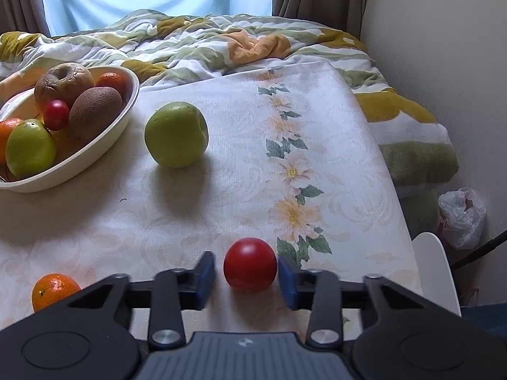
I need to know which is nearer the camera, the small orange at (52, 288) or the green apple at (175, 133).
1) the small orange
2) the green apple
1)
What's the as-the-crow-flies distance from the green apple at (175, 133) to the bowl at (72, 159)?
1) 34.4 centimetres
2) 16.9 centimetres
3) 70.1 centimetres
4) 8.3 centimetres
4)
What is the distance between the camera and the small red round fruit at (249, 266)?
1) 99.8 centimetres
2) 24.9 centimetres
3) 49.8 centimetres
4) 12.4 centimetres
4)
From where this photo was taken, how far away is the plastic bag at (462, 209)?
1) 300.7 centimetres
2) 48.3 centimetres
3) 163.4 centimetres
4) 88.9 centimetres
2)
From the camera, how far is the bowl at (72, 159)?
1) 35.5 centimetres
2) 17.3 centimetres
2)
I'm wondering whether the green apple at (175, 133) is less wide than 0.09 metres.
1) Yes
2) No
1)
